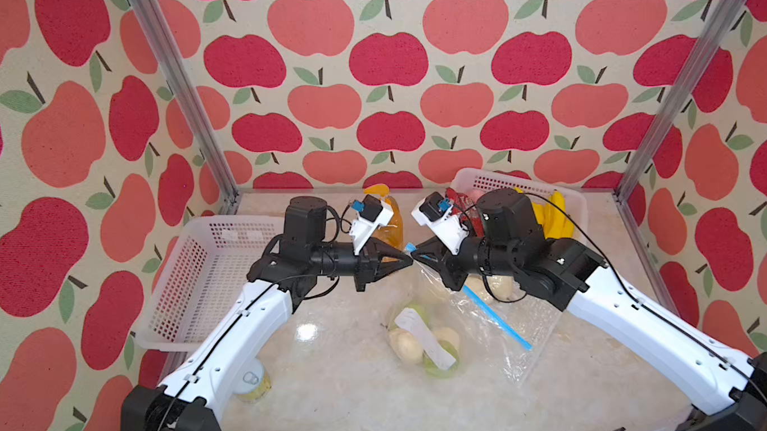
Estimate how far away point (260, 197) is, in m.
1.230
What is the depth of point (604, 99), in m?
1.046
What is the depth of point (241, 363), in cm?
48.3
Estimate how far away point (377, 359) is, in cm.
91.0
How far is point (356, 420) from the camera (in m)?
0.838
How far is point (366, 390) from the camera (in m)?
0.871
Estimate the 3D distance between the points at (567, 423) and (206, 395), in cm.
69.7
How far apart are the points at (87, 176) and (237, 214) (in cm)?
50.1
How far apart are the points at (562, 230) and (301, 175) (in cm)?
75.5
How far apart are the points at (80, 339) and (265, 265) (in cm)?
39.0
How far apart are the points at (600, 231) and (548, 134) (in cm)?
30.7
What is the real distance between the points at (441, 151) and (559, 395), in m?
0.688
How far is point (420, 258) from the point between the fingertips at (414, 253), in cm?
1.9
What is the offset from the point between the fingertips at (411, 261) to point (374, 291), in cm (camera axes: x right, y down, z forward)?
-6.1, 4.5, -5.3
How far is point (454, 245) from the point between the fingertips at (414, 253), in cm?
11.0
